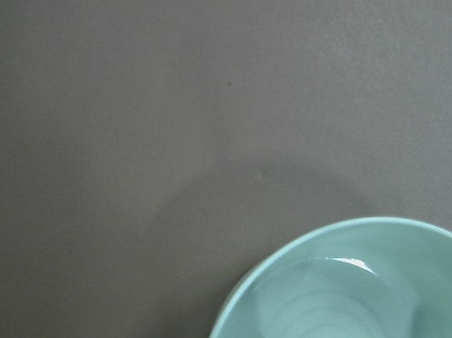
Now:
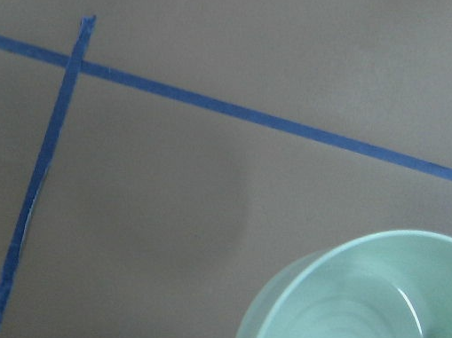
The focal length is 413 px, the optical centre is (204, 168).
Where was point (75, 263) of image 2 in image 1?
[19, 138]
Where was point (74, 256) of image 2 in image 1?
[15, 125]
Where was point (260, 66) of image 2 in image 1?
out of view
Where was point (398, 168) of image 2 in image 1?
out of view
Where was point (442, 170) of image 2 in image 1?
out of view
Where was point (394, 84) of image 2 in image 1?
out of view
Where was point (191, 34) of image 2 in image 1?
out of view
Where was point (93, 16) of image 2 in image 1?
out of view
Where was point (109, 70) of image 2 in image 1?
out of view
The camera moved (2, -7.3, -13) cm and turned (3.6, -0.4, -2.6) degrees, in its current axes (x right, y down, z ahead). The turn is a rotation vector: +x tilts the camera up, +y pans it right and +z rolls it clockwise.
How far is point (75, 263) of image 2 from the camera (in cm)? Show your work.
Same point in image 1: (19, 138)
Lens distortion: small
Without the rotation = (19, 138) rotated by (-3.6, 0.4, 2.6) degrees = (24, 156)
Parallax in y = 156 − 263 = -107 px
Pixels from centre = 156 − 168 = -12 px
Depth = (focal length × move down − pixels from centre × move ahead) / parallax = (413 × (-7.3) − (-12) × (-13)) / (-107) = (-3014.9 − 156) / (-107) = -3170.9 / (-107) = 29.6 cm
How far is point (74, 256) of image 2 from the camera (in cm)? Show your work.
Same point in image 1: (15, 125)
Lens distortion: small
Without the rotation = (15, 125) rotated by (-3.6, 0.4, 2.6) degrees = (21, 143)
Parallax in y = 143 − 256 = -113 px
Pixels from centre = 143 − 168 = -25 px
Depth = (focal length × move down − pixels from centre × move ahead) / parallax = (413 × (-7.3) − (-25) × (-13)) / (-113) = (-3014.9 − 325) / (-113) = -3339.9 / (-113) = 29.6 cm
